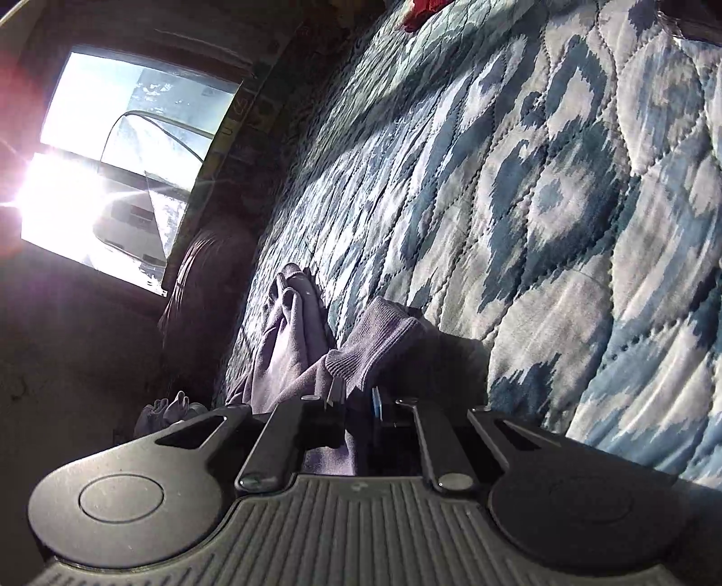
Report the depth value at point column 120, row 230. 1.596 meters
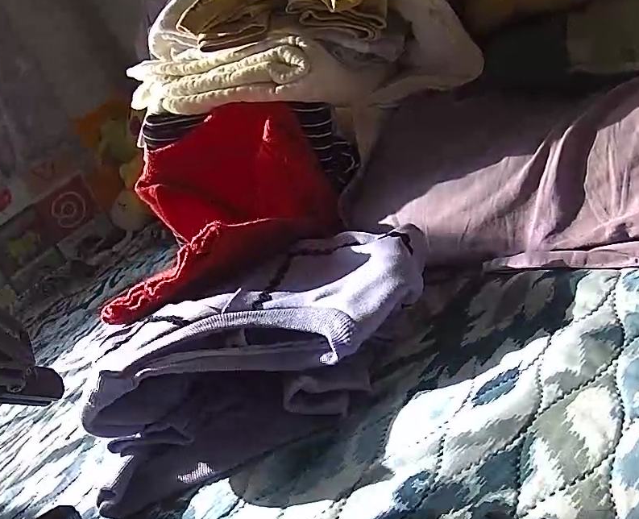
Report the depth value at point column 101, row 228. 1.749 meters
